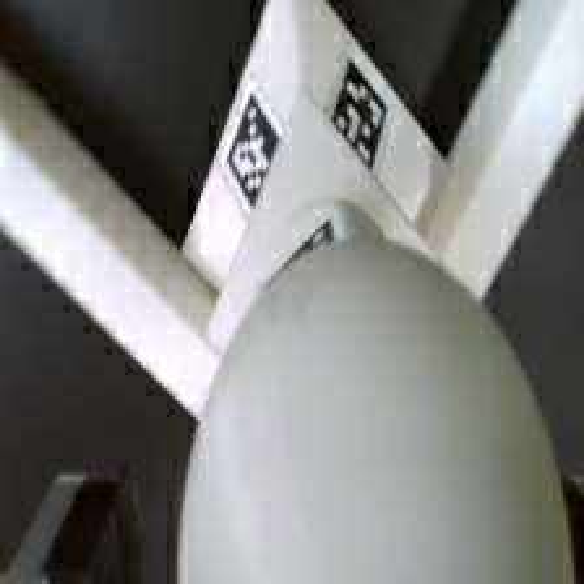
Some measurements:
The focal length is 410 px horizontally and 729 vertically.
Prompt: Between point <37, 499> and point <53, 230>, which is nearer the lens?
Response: Should be point <53, 230>.

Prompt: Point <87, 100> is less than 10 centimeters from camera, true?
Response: No.

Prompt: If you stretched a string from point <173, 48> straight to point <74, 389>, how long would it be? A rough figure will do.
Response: Roughly 11 centimeters in a straight line.

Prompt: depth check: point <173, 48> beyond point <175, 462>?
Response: No.

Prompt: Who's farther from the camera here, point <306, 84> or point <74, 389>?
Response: The farther one is point <74, 389>.

